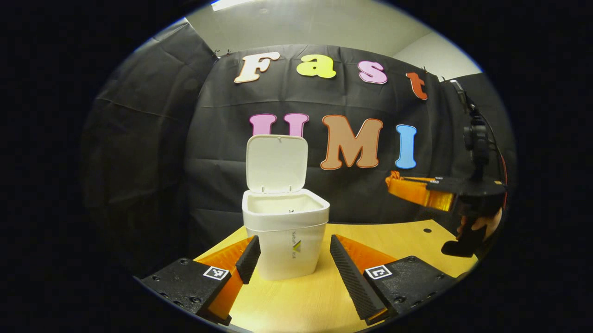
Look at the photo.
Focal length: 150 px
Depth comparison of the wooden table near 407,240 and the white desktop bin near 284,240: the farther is the wooden table.
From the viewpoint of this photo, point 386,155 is 65.6 cm away.
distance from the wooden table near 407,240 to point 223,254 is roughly 70.0 cm
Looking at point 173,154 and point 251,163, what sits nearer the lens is point 251,163.
